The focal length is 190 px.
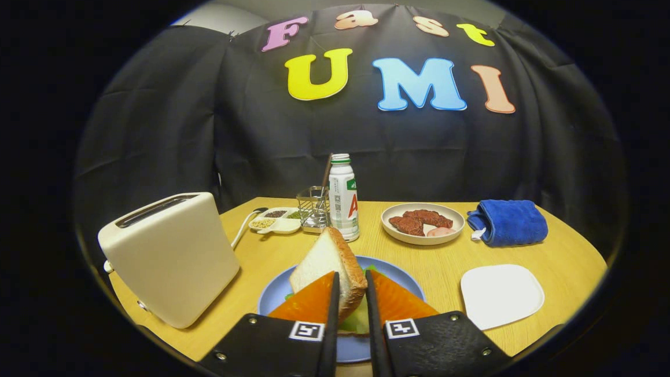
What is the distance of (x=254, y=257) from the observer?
337 millimetres

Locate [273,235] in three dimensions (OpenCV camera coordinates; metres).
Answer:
(-0.158, 0.134, 0.449)

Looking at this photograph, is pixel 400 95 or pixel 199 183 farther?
pixel 199 183

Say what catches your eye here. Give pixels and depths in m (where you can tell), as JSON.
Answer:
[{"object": "white square tray", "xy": [501, 295]}, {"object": "blue plate", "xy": [273, 295], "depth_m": 0.200}, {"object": "cream toaster", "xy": [170, 257]}, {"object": "wooden table", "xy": [558, 255]}, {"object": "small wire basket", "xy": [313, 208]}, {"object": "folded blue towel", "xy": [509, 220], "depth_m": 0.267}]

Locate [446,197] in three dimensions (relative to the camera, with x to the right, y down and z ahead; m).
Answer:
(0.442, 0.035, 0.659)

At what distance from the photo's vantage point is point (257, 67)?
74.8cm

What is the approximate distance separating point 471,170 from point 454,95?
358 millimetres

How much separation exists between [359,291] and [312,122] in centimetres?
77.3

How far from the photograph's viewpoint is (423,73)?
576mm

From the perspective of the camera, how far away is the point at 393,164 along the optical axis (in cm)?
70.2

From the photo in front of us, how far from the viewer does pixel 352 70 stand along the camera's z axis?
0.670 metres

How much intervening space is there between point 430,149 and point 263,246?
2.187 ft

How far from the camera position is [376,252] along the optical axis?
0.346m

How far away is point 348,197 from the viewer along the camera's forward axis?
384mm

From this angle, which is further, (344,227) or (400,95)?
(400,95)

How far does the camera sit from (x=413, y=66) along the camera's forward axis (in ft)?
1.911

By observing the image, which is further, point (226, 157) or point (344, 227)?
point (226, 157)

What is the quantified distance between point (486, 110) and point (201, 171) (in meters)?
1.381
